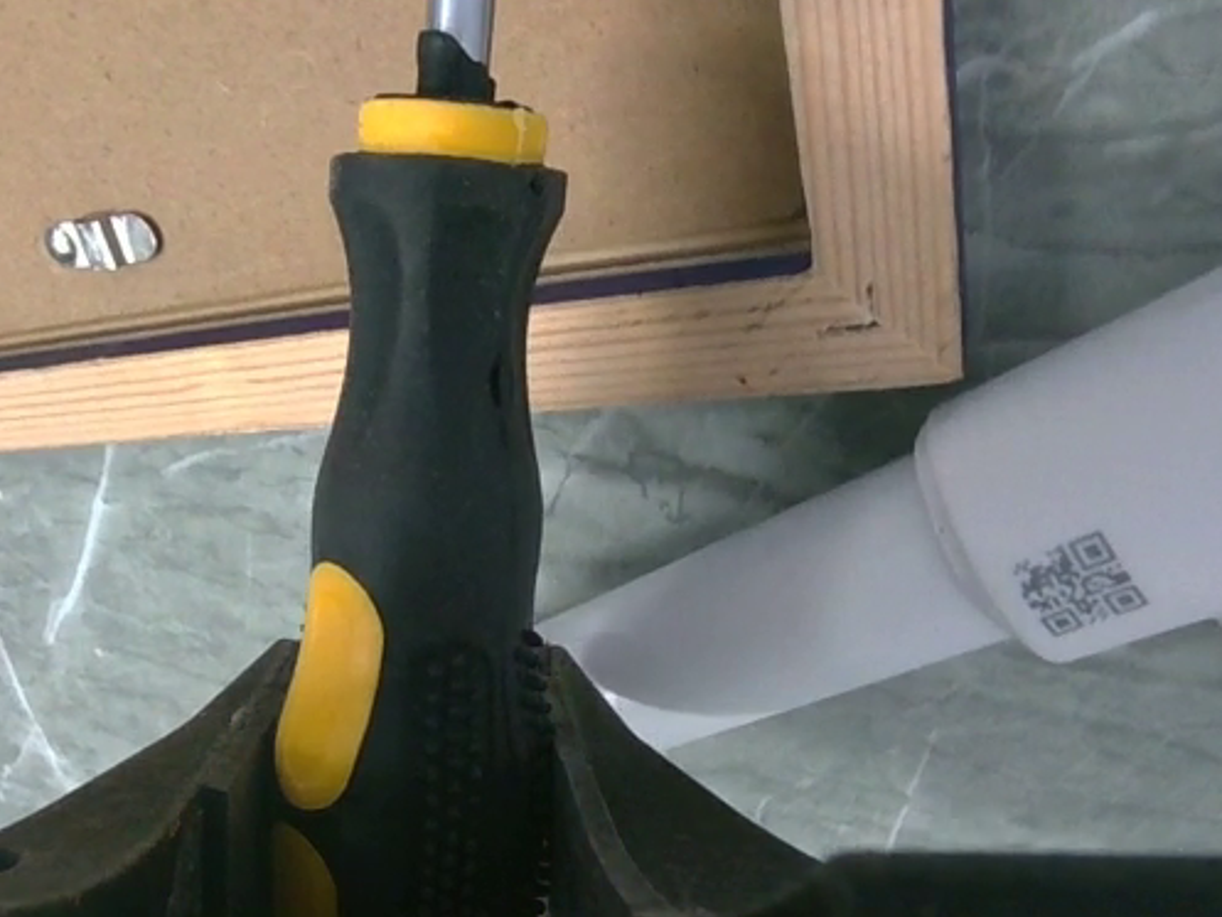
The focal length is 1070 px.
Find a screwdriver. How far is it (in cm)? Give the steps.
Location: (409, 834)
Edge pixels: (313, 524), (539, 531)
Size in the image = sqrt((539 - 313)**2 + (531 - 524)**2) = 226 px
Actual size ~ 2.2 cm
Distance = focal length * actual size / size in the image = 1070 * 2.2 / 226 = 10.4 cm
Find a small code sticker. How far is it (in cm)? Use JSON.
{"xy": [1075, 581], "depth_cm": 11.0}
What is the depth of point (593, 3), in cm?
12.1
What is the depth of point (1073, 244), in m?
0.12
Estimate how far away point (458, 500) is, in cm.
10.1
